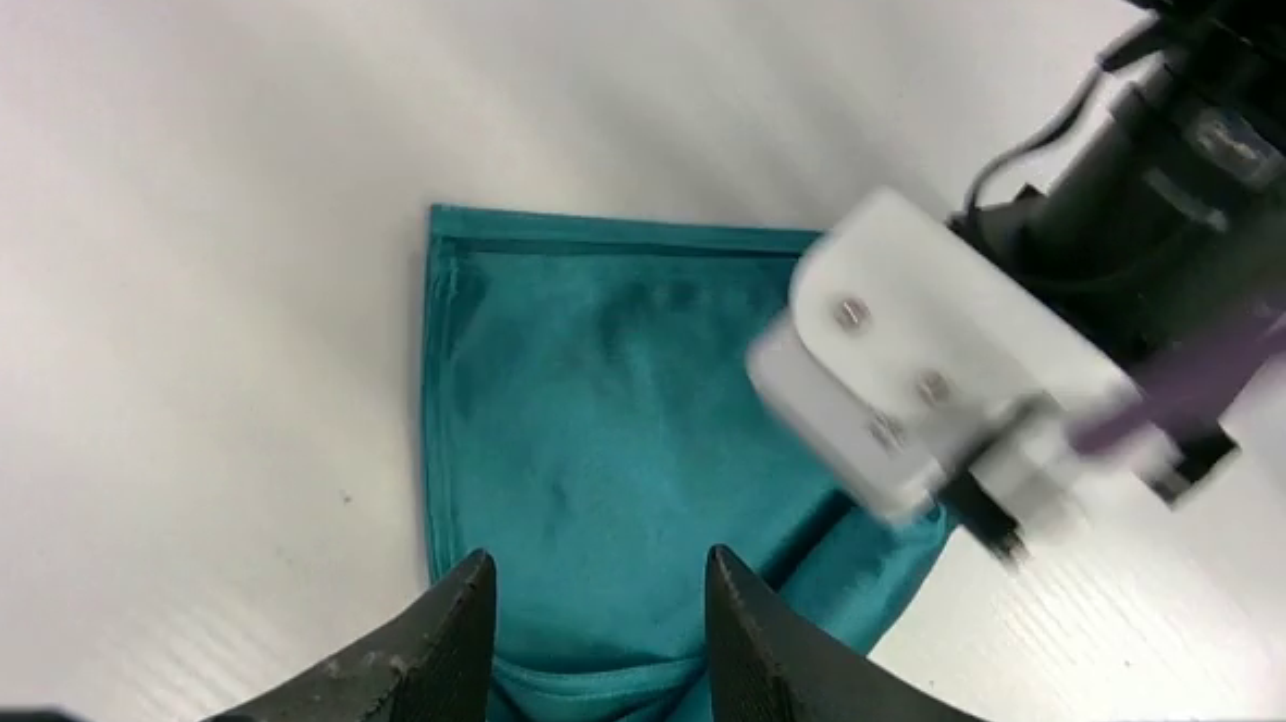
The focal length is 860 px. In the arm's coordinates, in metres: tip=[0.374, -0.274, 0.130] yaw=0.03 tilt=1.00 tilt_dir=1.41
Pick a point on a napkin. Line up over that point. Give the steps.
Napkin: at (590, 433)
Spot straight below the gripper: (488, 553)
Offset right in the image ≈ 0.032 m
Offset up in the image ≈ 0.038 m
Image right, in the arm's axes = (cos(yaw), sin(yaw)) = (cos(0.03), sin(0.03)) = (1.000, 0.030)
Image up, in the arm's axes = (-sin(yaw), cos(yaw)) = (-0.030, 1.000)
Move = offset right × image right + offset up × image up = 0.032 × (1.000, 0.030) + 0.038 × (-0.030, 1.000) = (0.031, 0.039) m
New position = tip + move = (0.374, -0.274) + (0.031, 0.039) = (0.405, -0.235) m
Length of the move = √(0.031² + 0.039²) = 0.050 m
Already lined up (within 0.02 m)? 0.050 ≥ 0.02, so no
